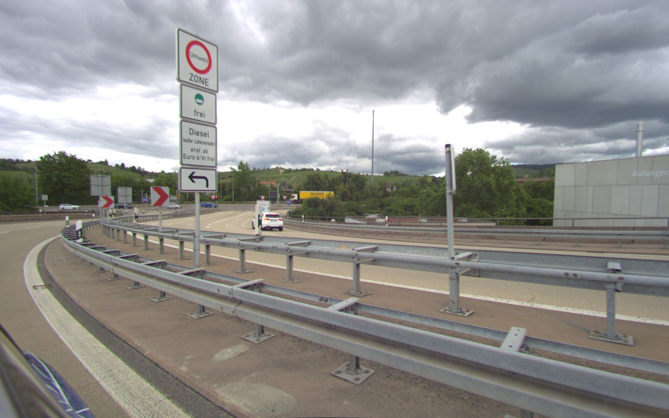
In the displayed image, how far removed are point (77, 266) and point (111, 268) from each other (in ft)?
4.56

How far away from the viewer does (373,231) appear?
70.6 ft

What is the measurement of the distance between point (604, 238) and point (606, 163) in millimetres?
53248

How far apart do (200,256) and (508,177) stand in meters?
61.4

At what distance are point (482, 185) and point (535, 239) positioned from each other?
4544cm

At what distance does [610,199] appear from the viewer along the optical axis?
54.3 m

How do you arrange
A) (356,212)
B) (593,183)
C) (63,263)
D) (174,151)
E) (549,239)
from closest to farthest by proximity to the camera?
(174,151), (63,263), (549,239), (593,183), (356,212)

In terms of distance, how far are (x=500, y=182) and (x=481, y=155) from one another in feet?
17.4

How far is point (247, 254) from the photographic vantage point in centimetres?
1005

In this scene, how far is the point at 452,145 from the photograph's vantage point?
3.81 m

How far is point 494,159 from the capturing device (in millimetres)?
60453

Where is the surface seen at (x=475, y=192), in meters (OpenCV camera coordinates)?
(25.92, -2.61, 61.72)

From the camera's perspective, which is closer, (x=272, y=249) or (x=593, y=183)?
(x=272, y=249)

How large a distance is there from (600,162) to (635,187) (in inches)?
274

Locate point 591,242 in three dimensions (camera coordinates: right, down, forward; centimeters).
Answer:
(1086, 139, 1440)

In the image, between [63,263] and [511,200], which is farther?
[511,200]

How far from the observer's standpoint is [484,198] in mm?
59153

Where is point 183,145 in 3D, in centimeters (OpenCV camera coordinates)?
(-243, -101, 578)

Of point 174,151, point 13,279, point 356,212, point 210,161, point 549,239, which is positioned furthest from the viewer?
point 356,212

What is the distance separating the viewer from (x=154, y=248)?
10.4 meters

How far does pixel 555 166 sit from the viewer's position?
64.5 m

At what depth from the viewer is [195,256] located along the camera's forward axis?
27.8 feet

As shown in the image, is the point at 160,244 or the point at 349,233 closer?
the point at 160,244
